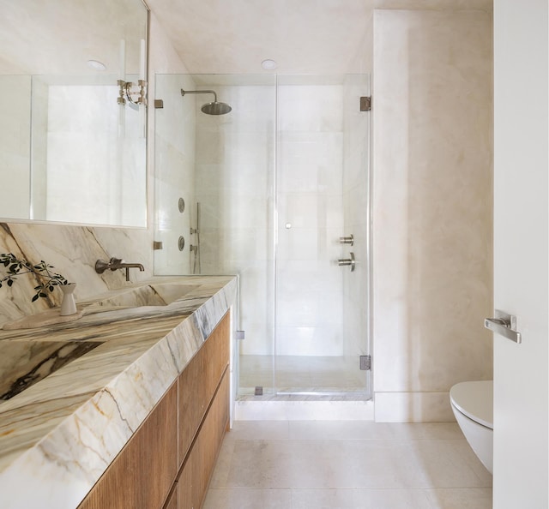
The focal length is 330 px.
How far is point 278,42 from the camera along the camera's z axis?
7.36 ft

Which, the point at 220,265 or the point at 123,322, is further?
the point at 220,265

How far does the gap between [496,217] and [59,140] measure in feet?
4.71

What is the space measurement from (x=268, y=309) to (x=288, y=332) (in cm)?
20

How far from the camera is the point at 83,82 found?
1282mm

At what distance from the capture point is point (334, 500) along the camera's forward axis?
1382 mm

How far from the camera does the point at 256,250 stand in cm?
218

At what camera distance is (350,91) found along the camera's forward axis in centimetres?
218

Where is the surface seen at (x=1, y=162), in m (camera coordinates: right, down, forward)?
(-0.75, -0.25, 0.92)

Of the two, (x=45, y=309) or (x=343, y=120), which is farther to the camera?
(x=343, y=120)

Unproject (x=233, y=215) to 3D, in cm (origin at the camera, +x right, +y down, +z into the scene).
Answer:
(-26, -25, 216)

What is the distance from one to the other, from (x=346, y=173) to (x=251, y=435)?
1683 mm

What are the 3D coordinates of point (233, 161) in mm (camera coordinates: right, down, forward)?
(-263, -601, 2150)

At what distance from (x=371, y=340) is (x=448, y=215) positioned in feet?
2.93

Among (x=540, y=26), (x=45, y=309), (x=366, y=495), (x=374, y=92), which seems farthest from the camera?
(x=374, y=92)

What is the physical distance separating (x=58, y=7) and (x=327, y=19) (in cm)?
150

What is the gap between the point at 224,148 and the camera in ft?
7.06

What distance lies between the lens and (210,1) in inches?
74.6

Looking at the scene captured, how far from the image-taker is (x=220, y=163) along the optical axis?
215 centimetres

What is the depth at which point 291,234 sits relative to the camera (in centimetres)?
218

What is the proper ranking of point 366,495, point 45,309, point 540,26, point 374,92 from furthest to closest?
1. point 374,92
2. point 366,495
3. point 45,309
4. point 540,26

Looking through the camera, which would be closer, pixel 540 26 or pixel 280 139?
pixel 540 26

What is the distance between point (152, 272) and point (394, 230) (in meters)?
1.49
